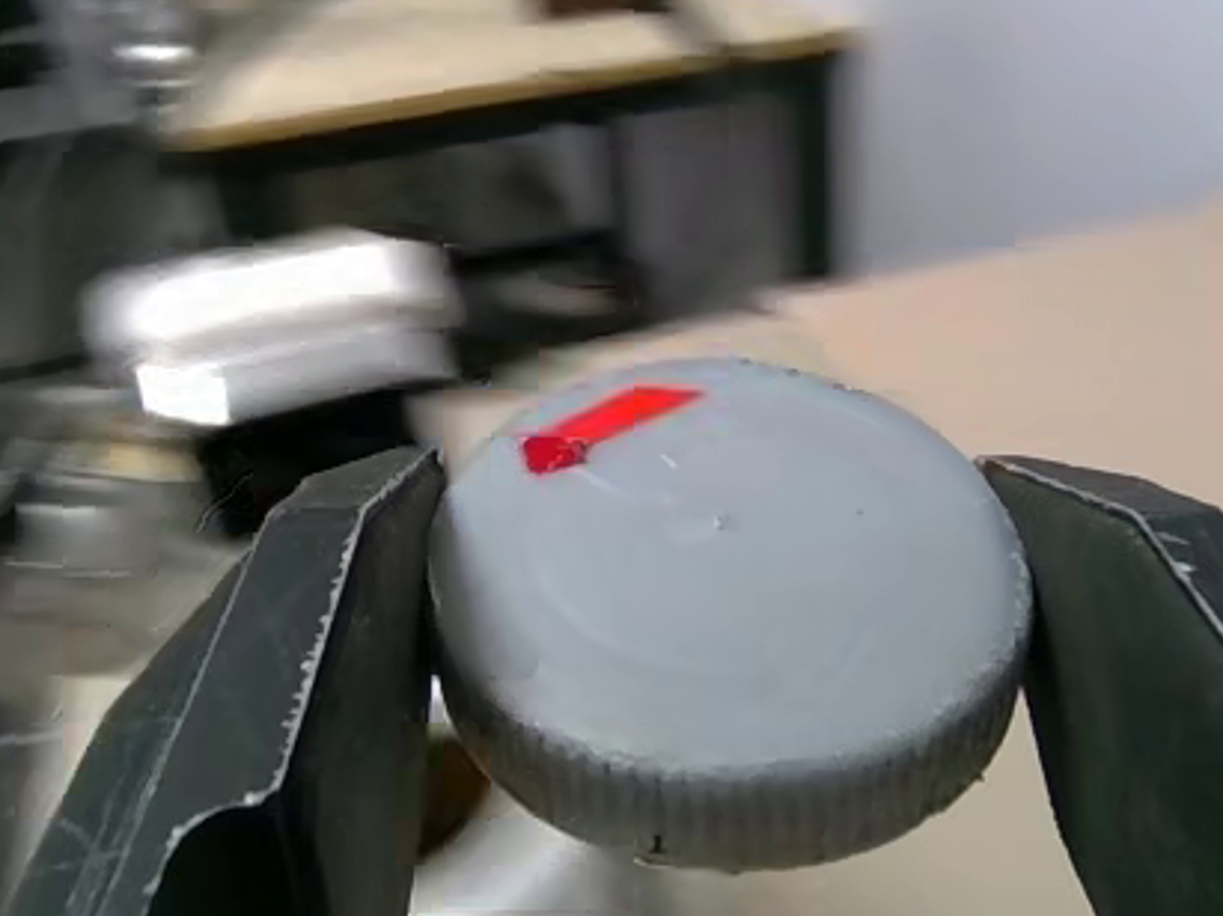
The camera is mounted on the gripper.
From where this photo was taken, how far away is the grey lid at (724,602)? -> 8.6 centimetres.
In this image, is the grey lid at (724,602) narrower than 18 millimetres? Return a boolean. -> False
